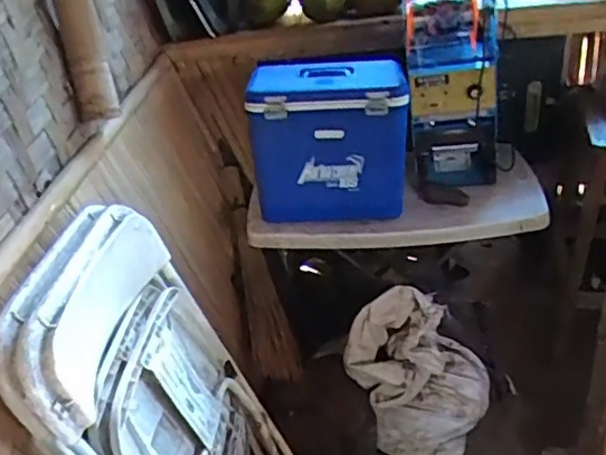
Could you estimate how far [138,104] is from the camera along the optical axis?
4.981ft

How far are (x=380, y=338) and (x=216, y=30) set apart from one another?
997mm

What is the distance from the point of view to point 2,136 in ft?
3.344

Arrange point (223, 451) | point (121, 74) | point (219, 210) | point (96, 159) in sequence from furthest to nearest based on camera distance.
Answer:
1. point (219, 210)
2. point (121, 74)
3. point (96, 159)
4. point (223, 451)

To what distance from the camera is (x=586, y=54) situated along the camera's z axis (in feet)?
7.162

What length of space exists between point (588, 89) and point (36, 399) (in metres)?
2.221

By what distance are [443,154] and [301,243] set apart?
468mm

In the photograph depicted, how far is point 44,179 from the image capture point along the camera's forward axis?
3.664 feet

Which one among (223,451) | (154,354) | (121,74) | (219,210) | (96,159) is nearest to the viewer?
(154,354)

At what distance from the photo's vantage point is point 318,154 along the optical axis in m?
1.496

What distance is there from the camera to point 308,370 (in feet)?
5.489

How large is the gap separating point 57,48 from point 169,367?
2.200 ft

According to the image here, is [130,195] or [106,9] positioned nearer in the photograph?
[130,195]

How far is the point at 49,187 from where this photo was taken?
1.129 m

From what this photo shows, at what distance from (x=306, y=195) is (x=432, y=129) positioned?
0.383m

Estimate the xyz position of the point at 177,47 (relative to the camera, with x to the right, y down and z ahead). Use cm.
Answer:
(-35.5, -50.9, 181.8)

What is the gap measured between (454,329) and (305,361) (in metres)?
0.478

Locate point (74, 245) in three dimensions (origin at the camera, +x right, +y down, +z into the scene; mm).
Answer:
(-357, 28, 1006)

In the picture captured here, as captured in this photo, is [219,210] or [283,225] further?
[219,210]

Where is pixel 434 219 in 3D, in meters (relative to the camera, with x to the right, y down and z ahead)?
(0.330, -0.020, 1.601)

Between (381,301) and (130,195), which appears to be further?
(381,301)

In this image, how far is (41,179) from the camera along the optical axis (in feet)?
3.641

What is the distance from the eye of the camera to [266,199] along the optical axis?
1.568m
